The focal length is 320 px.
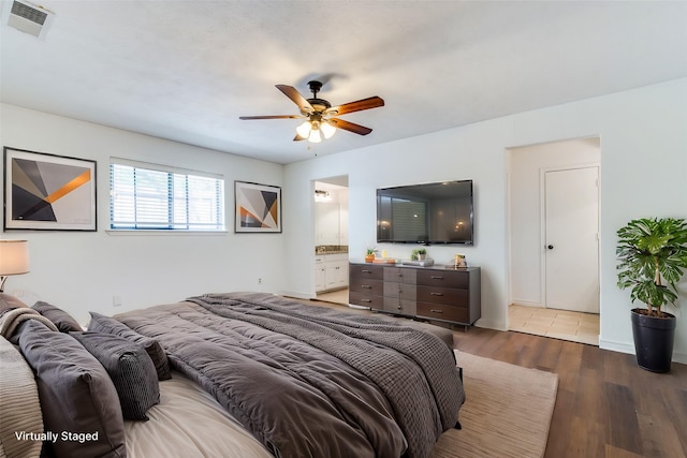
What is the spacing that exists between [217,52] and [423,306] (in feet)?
11.4

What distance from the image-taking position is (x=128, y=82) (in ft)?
9.32

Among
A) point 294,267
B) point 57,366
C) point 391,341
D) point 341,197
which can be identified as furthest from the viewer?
point 341,197

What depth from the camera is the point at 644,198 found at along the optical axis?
3.04 m

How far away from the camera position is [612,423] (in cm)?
199

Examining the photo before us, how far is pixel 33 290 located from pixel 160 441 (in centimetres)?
366

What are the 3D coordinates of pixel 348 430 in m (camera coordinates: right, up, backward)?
(0.02, -0.69, -1.10)

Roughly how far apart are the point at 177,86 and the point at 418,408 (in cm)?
319

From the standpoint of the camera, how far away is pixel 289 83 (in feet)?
9.40

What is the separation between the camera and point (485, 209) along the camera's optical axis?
4.00 meters

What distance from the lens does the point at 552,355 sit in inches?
121

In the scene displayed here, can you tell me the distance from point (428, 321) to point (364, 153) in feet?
8.88

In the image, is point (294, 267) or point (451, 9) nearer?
point (451, 9)

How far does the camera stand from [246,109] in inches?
137

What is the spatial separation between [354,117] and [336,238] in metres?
4.19

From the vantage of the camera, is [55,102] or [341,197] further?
[341,197]

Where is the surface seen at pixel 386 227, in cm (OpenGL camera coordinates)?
(66, 2, -484)

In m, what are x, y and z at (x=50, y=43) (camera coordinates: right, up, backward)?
(-2.08, 1.32, -2.26)

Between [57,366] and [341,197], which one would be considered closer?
[57,366]

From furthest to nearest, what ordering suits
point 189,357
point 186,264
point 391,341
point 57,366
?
point 186,264 > point 391,341 > point 189,357 > point 57,366

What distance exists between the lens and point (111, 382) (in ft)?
3.31

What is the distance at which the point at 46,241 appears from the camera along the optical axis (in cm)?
350

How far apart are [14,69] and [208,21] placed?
1.90 m
